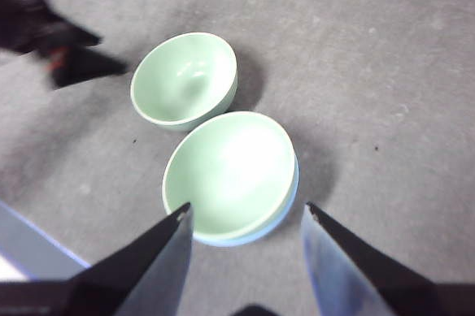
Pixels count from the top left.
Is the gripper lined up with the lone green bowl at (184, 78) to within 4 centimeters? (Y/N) N.
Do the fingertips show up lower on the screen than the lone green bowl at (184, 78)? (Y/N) Y.
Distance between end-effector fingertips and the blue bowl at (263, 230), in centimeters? 20.2 centimeters.
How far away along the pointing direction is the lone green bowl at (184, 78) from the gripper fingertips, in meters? 0.384 meters.
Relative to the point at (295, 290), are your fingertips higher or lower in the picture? Higher.
